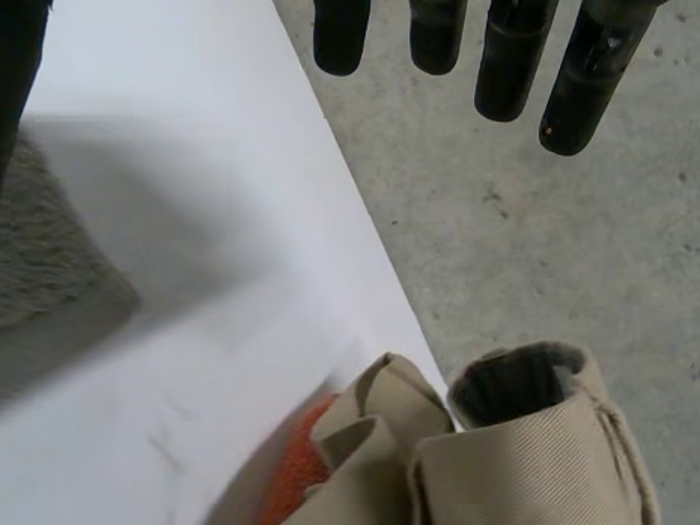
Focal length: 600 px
point-to-point distance the surface at (422, 367)–the surface at (14, 325) (centimeters): 40.2
closer: the surface at (188, 182) or the surface at (393, 256): surface at (188, 182)
depth of the surface at (371, 467) (centimeters): 15.6
